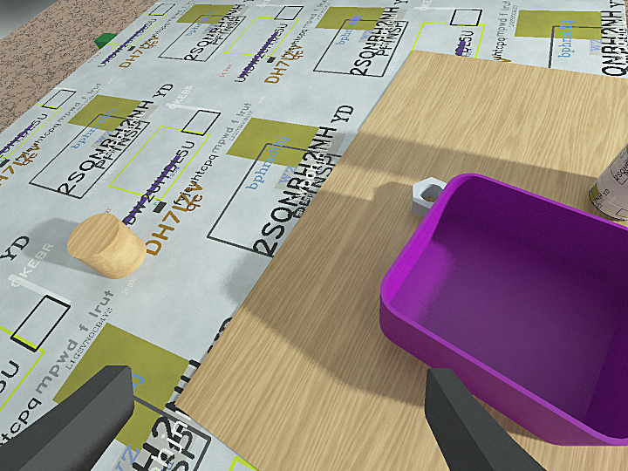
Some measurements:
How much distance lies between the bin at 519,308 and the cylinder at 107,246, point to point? 39.6 cm
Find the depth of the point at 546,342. 26.9 cm or so.
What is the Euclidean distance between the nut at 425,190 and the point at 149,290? That's roughly 32.0 cm.
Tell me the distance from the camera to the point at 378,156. About 41.1 cm.
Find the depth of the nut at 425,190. Approximately 35.8 cm.
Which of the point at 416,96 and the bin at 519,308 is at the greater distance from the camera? The more distant is the point at 416,96.
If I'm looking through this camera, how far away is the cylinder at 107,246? The cylinder at 107,246 sits about 33.8 cm away.
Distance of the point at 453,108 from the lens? The camera is 43.5 cm from the point at 453,108.
